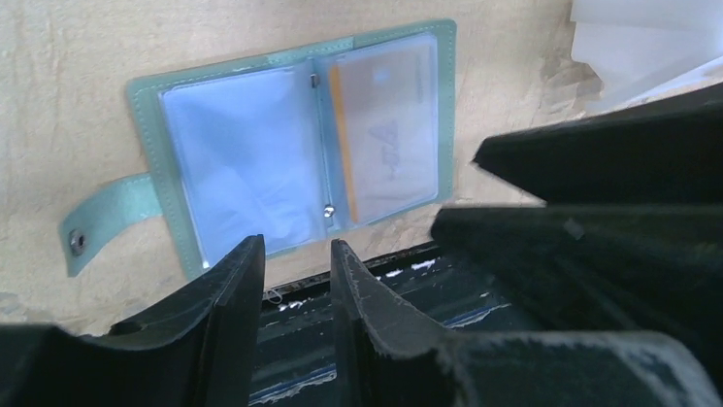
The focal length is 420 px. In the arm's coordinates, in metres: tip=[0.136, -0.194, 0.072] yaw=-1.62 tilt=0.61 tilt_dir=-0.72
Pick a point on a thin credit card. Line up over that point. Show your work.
Thin credit card: at (385, 74)
Spot straight below the gripper: (251, 187)
Error right in the picture ≈ 0.072 m
Error up in the picture ≈ 0.050 m
Picture right, in the arm's axes = (cos(yaw), sin(yaw)) = (cos(-1.62), sin(-1.62)) = (-0.049, -0.999)
Picture up, in the arm's axes = (-sin(yaw), cos(yaw)) = (0.999, -0.049)
Move = error right · picture right + error up · picture up = 0.072 · (-0.049, -0.999) + 0.050 · (0.999, -0.049) = (0.046, -0.074) m
Target = tip + move = (0.136, -0.194) + (0.046, -0.074) = (0.182, -0.268) m
Distance to move = √(0.046² + (-0.074)²) = 0.087 m
Lined up before the move (within 0.02 m)? 0.087 ≥ 0.02, so no
